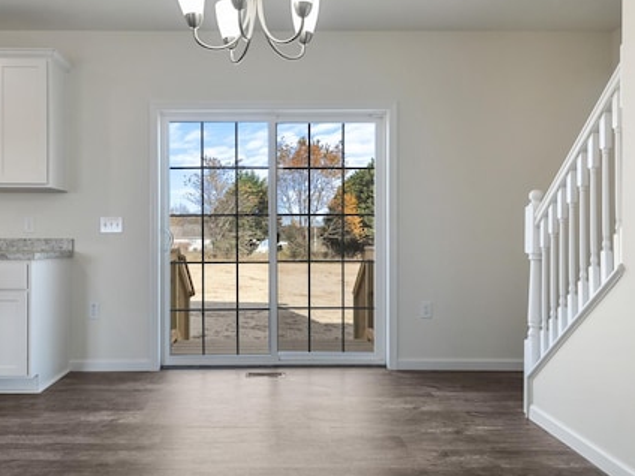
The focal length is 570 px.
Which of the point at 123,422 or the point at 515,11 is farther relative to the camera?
the point at 515,11

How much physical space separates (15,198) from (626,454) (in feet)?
13.0

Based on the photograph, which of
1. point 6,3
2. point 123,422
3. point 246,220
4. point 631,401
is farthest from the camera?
point 246,220

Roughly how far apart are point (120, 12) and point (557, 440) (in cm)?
363

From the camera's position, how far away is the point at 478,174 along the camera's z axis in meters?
4.33

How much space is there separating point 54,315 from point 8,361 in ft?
1.51

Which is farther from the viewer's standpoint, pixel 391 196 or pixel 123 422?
pixel 391 196

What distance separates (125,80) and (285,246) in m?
1.73

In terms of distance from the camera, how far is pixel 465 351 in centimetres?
434

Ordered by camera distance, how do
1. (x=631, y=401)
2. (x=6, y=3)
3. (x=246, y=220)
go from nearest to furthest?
(x=631, y=401) → (x=6, y=3) → (x=246, y=220)

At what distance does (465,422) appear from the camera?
3.11 metres

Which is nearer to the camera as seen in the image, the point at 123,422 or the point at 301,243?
the point at 123,422

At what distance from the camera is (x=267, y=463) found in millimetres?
2501

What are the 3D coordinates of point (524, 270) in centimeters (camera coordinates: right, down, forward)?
(153, 24, 436)

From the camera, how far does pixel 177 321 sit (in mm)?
4313

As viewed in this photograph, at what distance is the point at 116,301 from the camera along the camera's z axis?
4.11 metres

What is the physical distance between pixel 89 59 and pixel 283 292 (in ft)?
7.46

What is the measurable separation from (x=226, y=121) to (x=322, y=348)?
6.20ft

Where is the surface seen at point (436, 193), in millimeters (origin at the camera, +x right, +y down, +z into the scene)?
(876, -331, 4304)

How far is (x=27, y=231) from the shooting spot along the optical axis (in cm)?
400

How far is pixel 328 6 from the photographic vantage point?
12.2 ft

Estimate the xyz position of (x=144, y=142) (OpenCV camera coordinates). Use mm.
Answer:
(-1285, -706, 4107)

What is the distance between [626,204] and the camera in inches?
96.7
